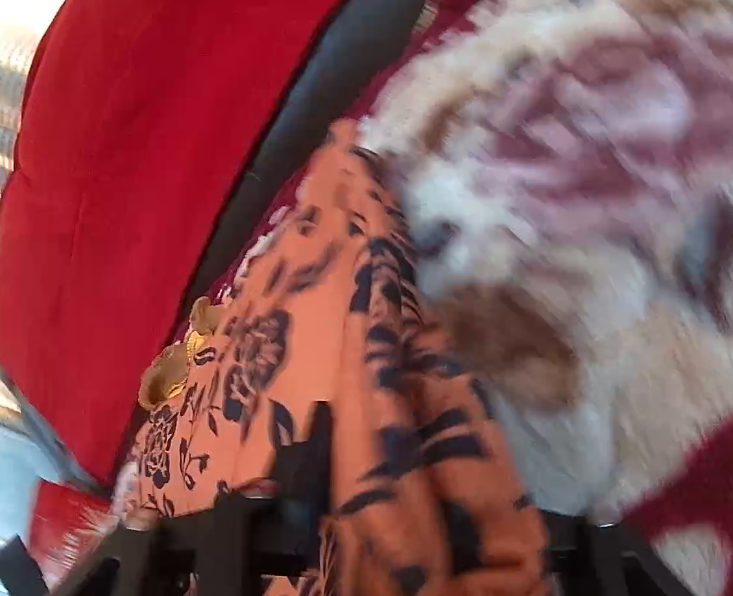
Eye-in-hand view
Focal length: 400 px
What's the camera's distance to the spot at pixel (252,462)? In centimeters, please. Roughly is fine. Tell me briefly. Looks like 14 centimetres.
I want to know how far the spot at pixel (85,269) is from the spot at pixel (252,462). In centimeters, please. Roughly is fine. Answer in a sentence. I'd say 55 centimetres.
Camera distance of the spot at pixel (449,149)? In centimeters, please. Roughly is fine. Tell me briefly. 18 centimetres or so.
